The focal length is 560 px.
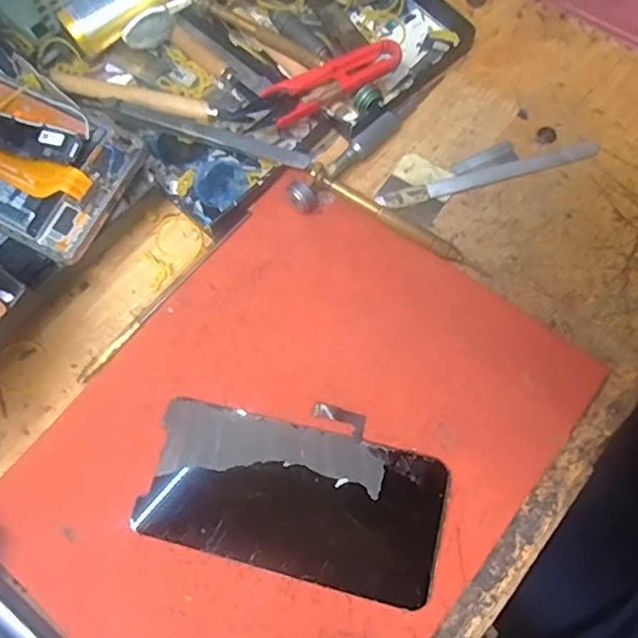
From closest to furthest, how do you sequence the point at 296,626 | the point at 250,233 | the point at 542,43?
the point at 296,626, the point at 250,233, the point at 542,43

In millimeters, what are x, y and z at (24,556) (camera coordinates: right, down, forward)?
(-140, 113, 266)

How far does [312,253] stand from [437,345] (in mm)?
84

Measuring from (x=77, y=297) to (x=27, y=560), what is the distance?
0.445ft

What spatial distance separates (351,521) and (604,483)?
0.26m

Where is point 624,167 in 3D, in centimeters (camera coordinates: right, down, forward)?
(17.3, -8.6, 31.7)

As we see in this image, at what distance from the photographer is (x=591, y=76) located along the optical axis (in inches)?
13.20

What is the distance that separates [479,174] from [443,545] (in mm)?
200

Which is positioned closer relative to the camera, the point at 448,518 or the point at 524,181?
the point at 448,518

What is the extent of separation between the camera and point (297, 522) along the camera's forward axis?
0.26m

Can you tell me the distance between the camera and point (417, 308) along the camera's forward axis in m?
0.29

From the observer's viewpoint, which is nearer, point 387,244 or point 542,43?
point 387,244

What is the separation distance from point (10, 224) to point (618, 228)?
319mm

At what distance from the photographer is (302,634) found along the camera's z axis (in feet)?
0.82

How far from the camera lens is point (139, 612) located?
0.26 metres

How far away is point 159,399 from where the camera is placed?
287 mm

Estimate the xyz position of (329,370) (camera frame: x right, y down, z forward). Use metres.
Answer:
(0.005, 0.027, 0.287)

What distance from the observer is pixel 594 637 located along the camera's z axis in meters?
0.40

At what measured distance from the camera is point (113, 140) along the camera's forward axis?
0.29 meters

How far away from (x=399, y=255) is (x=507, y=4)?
0.19m

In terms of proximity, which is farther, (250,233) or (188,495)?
(250,233)

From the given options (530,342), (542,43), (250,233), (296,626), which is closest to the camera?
(296,626)

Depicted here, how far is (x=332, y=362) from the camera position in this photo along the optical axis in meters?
0.29
